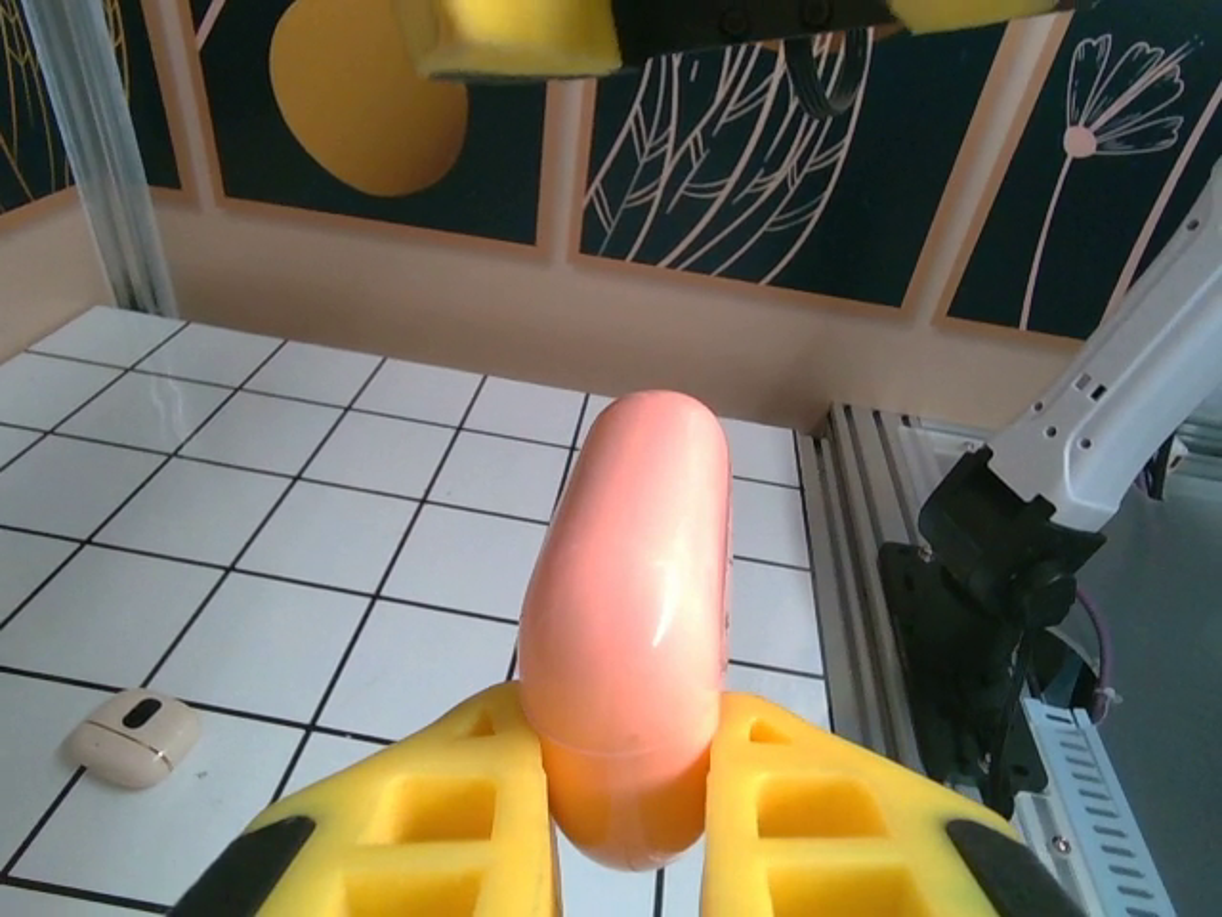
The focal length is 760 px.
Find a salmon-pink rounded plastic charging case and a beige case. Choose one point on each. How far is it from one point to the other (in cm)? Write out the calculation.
Salmon-pink rounded plastic charging case: pixel (621, 644), depth ≈ 7.0 cm
Beige case: pixel (134, 740), depth ≈ 37.5 cm
Offset across the image ≈ 26.8 cm
Depth offset = 37.5 − 7.0 = 30.5 cm
Total distance = √(offset across the image² + depth offset²) = √(26.8² + 30.5²) = 40.6 cm
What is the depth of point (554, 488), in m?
0.611
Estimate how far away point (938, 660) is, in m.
0.493
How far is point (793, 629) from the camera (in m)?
0.521
